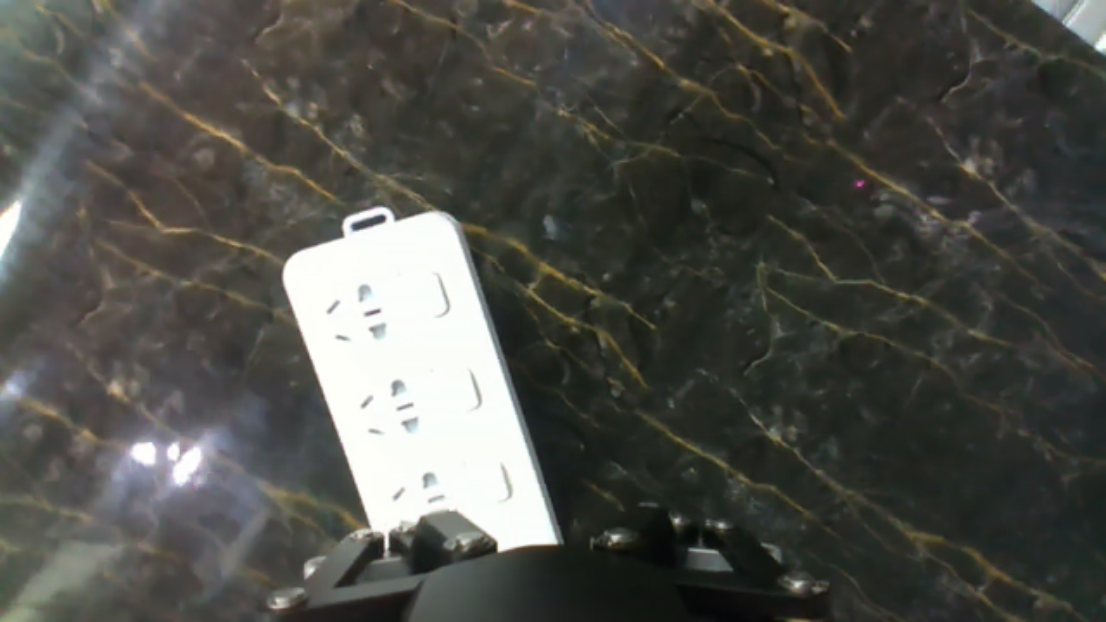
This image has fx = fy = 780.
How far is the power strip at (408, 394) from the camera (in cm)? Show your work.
Physical size ≈ 7.4 cm
Edges: (334, 419), (503, 363)
Size in the image = sqrt((503 - 334)^2 + (419 - 363)^2) = 178 px
Depth = focal length * physical size / size in the image = 780 * 7.4 / 178 = 32.4 cm
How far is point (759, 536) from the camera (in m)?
0.367
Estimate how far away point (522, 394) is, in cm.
35.6
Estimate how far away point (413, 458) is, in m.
0.328
